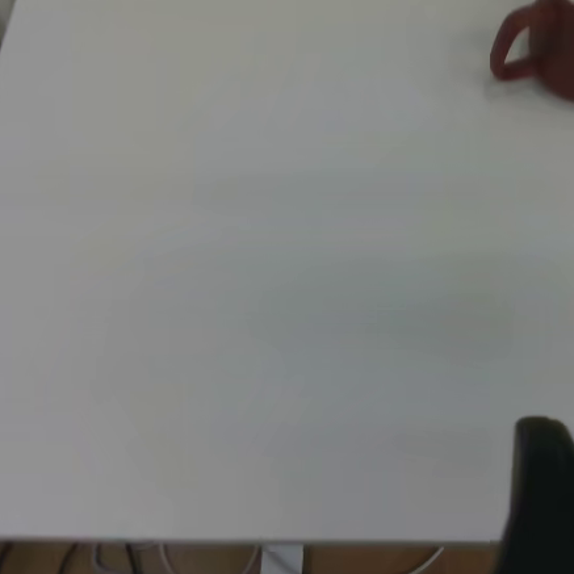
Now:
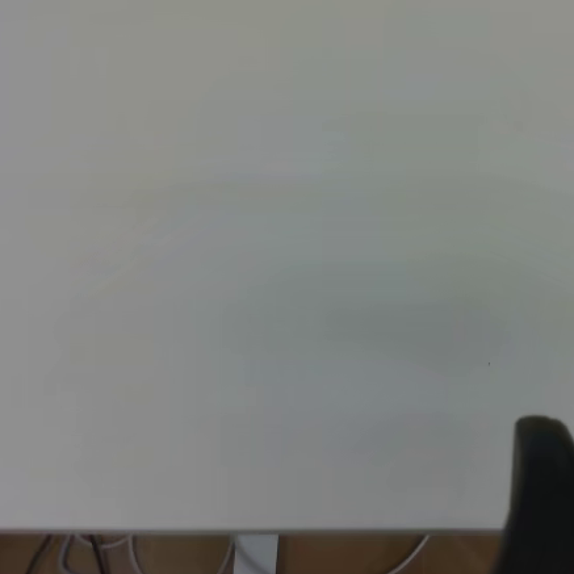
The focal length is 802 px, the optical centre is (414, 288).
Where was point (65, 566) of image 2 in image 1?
[98, 563]
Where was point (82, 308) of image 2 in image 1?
[119, 323]
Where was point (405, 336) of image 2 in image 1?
[429, 352]
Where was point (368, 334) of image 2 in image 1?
[393, 349]
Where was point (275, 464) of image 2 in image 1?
[304, 476]
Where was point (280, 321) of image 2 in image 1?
[308, 336]
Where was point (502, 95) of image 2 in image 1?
[525, 113]
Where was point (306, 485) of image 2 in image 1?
[334, 497]
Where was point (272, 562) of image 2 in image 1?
[299, 563]
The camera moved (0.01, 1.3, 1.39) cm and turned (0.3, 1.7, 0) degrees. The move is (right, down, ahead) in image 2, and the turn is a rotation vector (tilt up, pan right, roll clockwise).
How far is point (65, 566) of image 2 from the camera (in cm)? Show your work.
Same point in image 1: (98, 563)
Lens distortion: small
Without the rotation = (98, 563) rotated by (-0.3, -1.7, 0) degrees = (70, 571)
Parallax in x = 70 - 65 = 5 px, too small to triangulate
Depth ≈ 125.7 cm
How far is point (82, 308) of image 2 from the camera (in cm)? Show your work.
Same point in image 1: (119, 323)
Lens distortion: small
Without the rotation = (119, 323) rotated by (-0.3, -1.7, 0) degrees = (92, 328)
Parallax in y = 328 - 308 = 20 px
Pixels from centre = 328 - 288 = 40 px
Depth = (focal length · move down - pixels from centre · move ahead) / parallax = (802 · 1.3 - 40 · 1.39) / 20 = (1042.6 - 55.6) / 20 = 987 / 20 = 49.4 cm
